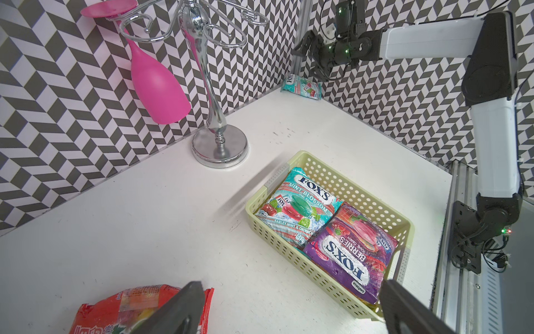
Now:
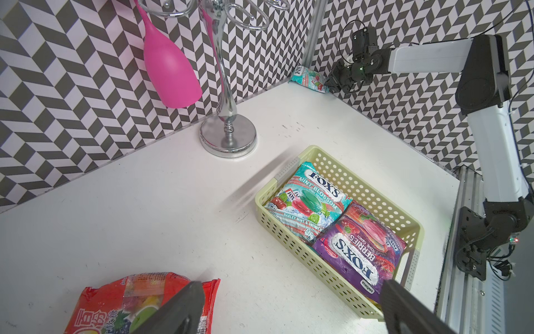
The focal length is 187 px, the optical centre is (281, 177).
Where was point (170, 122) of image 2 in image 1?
[163, 137]
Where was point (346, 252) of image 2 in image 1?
[337, 254]
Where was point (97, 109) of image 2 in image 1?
[89, 130]
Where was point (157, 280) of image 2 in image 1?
[151, 293]
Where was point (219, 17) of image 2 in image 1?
[201, 36]
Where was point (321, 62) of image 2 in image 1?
[309, 68]
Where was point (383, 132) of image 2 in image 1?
[374, 132]
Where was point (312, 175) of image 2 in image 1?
[302, 180]
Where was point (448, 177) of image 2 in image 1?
[440, 173]
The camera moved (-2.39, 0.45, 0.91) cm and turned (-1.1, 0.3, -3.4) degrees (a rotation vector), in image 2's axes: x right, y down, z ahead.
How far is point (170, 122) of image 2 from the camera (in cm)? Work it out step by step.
Match in image 1: (163, 137)
Lens distortion: small
Without the rotation = (163, 137) rotated by (1.1, -0.3, 3.4) degrees = (164, 126)
Parallax in x = 164 − 170 = -6 px, too small to triangulate
Depth ≈ 47.1 cm
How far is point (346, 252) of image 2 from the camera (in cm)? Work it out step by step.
Match in image 1: (337, 254)
Lens distortion: small, but non-square pixels can throw off triangulation
Depth ≈ 32.8 cm
